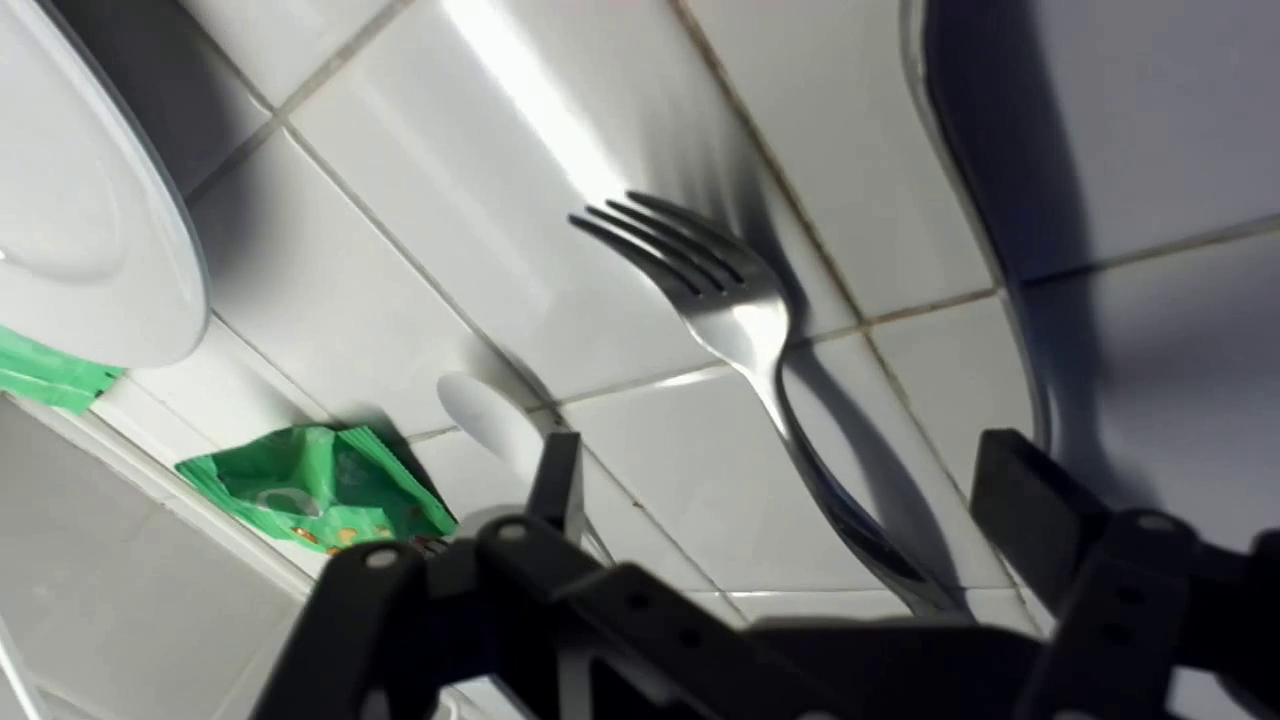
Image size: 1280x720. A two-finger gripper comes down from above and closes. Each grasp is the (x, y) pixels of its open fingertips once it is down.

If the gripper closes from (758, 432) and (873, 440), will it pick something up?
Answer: Yes

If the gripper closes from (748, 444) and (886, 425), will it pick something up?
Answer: Yes

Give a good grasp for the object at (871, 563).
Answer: [[764, 445], [862, 421]]

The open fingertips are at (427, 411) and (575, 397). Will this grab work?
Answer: Yes

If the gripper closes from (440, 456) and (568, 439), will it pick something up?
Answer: No

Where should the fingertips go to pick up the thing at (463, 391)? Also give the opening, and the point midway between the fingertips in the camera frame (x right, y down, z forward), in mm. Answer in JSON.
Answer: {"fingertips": [[419, 379], [565, 448]], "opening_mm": 55, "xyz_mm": [-52, 16, 250]}

